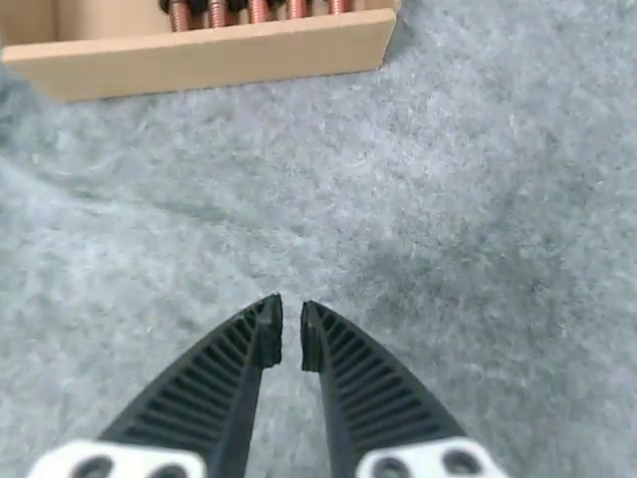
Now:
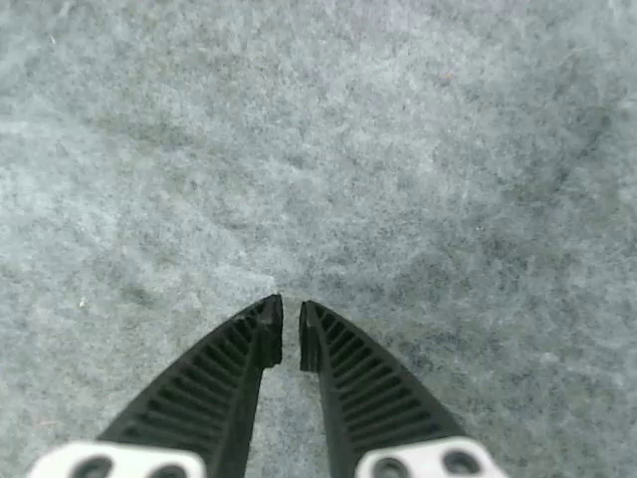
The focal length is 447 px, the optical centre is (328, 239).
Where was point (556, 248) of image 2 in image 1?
[481, 290]
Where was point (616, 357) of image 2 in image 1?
[526, 368]
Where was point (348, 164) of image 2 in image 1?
[334, 232]
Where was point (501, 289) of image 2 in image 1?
[442, 319]
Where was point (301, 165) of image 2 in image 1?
[301, 233]
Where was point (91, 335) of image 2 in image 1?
[154, 352]
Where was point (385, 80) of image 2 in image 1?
[360, 174]
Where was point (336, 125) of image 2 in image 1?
[326, 205]
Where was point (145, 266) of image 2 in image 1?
[193, 303]
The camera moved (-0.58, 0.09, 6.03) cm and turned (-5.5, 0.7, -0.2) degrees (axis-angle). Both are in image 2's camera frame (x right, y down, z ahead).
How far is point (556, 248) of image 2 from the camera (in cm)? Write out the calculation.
Same point in image 1: (481, 290)
Lens distortion: small
With the camera's turn undone = (481, 290) rotated by (5.5, -0.7, 0.2) degrees = (474, 247)
Disparity in x = 474 - 556 = -82 px
Pixels from centre = 474 - 328 = 146 px
Depth = (focal length · move right - pixels from centre · move ahead) / disparity = (447 · (-0.58) - 146 · 6.03) / (-82) = (-259.26 - 880.38) / (-82) = -1139.64 / (-82) = 13.9 cm
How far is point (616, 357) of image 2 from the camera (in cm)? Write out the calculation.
Same point in image 1: (526, 368)
Lens distortion: small
With the camera's turn undone = (526, 368) rotated by (5.5, -0.7, 0.2) degrees = (515, 323)
Disparity in x = 515 - 616 = -101 px
Pixels from centre = 515 - 328 = 187 px
Depth = (focal length · move right - pixels from centre · move ahead) / disparity = (447 · (-0.58) - 187 · 6.03) / (-101) = (-259.26 - 1127.61) / (-101) = -1386.87 / (-101) = 13.7 cm
